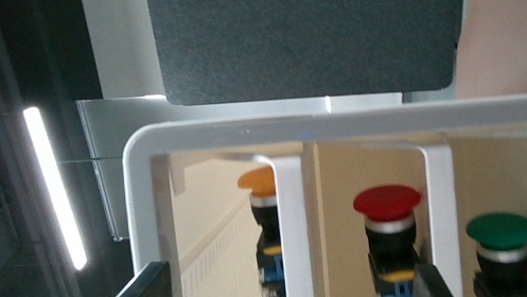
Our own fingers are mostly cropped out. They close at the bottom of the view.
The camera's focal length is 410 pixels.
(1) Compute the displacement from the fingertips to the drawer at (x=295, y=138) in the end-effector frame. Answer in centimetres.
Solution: right: 0.0 cm, up: 5.7 cm, forward: 1.9 cm
